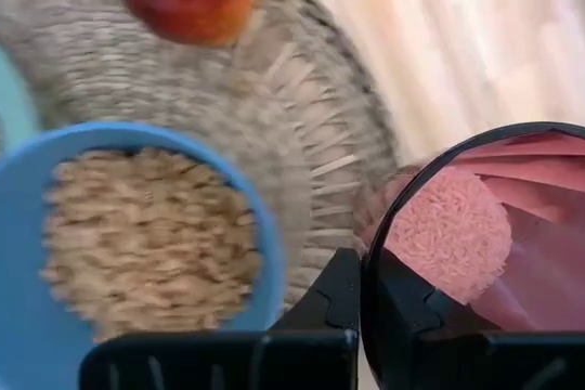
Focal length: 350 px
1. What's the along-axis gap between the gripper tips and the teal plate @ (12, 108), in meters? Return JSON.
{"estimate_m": 0.110}
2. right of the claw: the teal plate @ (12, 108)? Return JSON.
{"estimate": false}
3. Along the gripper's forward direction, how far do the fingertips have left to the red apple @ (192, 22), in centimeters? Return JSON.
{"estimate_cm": 9.1}
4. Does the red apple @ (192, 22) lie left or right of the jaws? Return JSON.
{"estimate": "left"}
